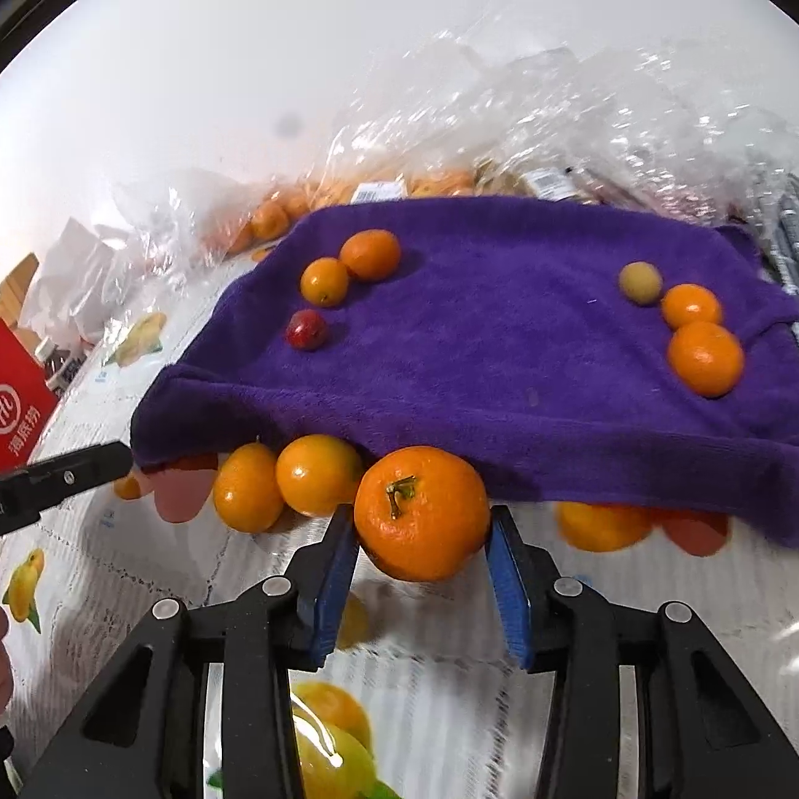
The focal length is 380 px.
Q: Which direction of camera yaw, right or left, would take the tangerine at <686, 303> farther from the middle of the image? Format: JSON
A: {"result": "left"}
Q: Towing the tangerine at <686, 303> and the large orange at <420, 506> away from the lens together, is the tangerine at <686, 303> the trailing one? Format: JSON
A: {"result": "no"}
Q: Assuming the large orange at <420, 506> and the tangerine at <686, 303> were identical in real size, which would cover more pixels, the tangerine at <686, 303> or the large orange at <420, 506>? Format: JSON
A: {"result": "the large orange"}
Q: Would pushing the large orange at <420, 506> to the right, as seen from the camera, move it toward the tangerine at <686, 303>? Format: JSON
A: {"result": "yes"}
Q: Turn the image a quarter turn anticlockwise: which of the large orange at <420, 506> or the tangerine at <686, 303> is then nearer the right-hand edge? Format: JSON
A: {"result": "the large orange"}
